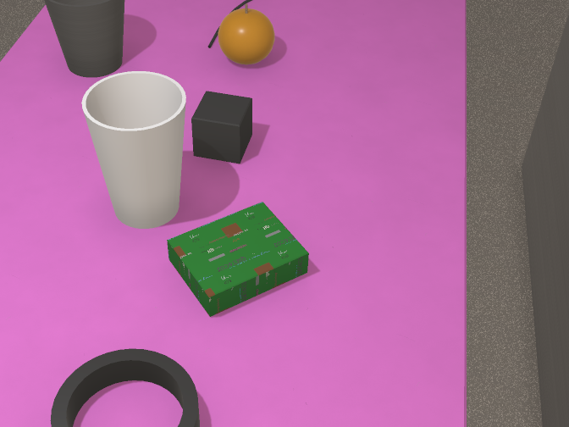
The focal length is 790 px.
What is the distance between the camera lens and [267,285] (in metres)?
0.62

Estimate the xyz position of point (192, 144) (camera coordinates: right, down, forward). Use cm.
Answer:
(-8.8, -6.6, 75.9)

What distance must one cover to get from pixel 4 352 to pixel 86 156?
0.23 m

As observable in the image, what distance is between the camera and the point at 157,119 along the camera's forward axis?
66.7cm

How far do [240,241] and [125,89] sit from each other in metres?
0.16

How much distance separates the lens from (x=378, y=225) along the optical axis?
2.248ft

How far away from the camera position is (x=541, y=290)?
1.49 metres

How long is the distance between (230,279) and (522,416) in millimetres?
925

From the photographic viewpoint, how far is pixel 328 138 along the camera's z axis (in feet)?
2.53

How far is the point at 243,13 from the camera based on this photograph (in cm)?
83.1

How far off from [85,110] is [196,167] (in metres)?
0.15

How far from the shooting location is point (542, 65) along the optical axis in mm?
2167

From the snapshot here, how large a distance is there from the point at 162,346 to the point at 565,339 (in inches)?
34.94

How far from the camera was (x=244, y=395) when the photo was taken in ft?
1.82

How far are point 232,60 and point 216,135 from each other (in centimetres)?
16.0

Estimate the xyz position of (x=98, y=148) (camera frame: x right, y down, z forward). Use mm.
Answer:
(-146, -51, 617)

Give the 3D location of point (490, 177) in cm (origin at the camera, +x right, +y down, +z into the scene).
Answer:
(47.1, -8.2, 181.5)

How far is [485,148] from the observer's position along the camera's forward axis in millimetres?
1892
